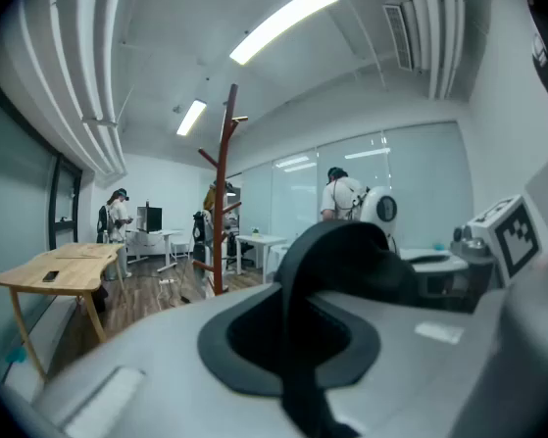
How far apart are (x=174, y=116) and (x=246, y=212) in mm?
3019

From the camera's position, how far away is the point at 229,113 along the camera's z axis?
1.755ft

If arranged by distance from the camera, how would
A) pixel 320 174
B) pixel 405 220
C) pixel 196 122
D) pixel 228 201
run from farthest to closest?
pixel 228 201, pixel 196 122, pixel 320 174, pixel 405 220

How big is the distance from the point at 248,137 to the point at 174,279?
12.852 feet

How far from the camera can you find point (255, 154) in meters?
3.663

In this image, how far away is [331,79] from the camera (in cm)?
214.8

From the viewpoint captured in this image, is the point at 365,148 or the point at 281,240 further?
the point at 281,240

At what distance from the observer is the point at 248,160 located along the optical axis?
3868 mm

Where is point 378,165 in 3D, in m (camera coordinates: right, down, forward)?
(1.524, -0.783, 1.791)

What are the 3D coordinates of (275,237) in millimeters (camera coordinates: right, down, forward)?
(38, 374, 2940)

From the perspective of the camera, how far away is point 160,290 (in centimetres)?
188.8

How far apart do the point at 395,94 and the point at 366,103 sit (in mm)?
519

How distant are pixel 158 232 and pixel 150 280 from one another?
95.1 cm

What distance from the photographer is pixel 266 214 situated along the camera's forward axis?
331.6 centimetres

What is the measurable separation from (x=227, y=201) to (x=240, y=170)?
1193mm

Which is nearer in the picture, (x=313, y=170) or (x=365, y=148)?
(x=365, y=148)

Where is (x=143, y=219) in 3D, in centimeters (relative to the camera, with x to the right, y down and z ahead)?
(-260.0, 3.8, 243.1)

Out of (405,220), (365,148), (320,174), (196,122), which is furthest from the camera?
(196,122)

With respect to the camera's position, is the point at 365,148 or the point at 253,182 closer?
the point at 365,148

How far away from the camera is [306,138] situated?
2651mm

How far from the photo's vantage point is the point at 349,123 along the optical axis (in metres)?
2.064

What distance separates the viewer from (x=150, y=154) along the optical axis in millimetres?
3060

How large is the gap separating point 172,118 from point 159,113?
34.3 cm
